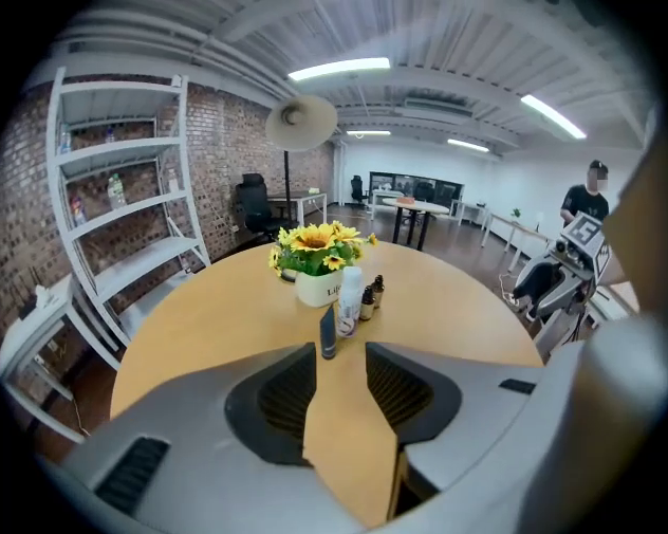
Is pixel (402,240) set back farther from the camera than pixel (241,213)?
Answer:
yes
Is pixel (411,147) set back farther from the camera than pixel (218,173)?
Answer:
yes
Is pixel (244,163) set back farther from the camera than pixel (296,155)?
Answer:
no
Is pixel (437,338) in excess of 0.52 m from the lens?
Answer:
no
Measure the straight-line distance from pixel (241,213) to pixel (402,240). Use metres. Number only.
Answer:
2.91
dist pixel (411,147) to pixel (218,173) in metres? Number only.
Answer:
5.76
